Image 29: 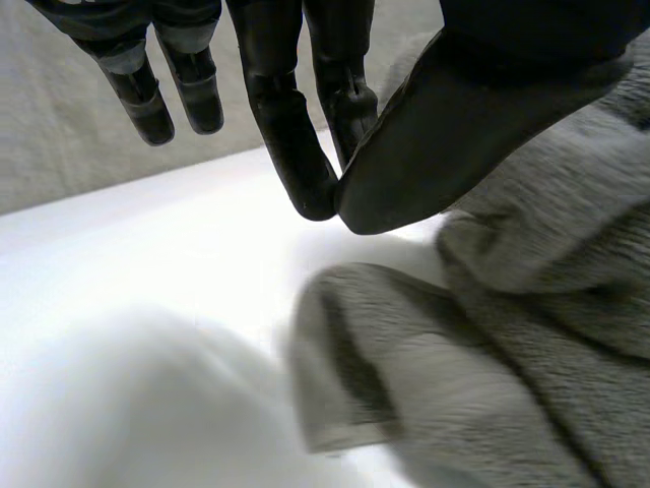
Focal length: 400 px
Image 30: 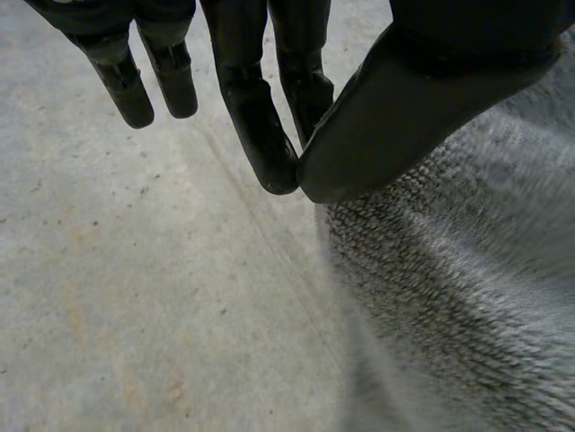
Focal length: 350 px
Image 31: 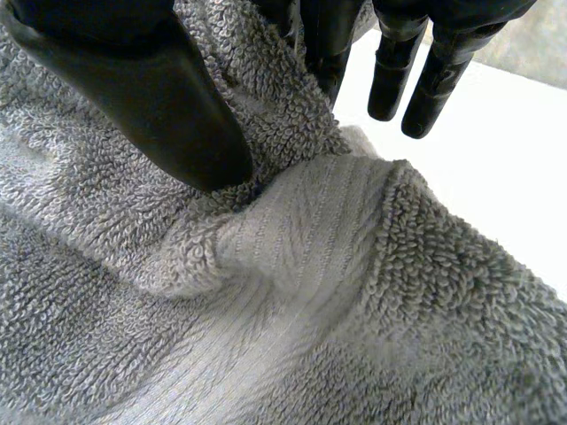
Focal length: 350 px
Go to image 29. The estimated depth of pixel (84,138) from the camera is 55 cm.
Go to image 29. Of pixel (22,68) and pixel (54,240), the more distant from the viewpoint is pixel (22,68).
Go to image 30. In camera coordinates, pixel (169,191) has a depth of 69 cm.
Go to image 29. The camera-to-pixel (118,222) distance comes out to 46 cm.
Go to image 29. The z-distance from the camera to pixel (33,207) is 52 cm.
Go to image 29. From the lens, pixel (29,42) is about 48 cm away.
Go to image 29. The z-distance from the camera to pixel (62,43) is 50 cm.
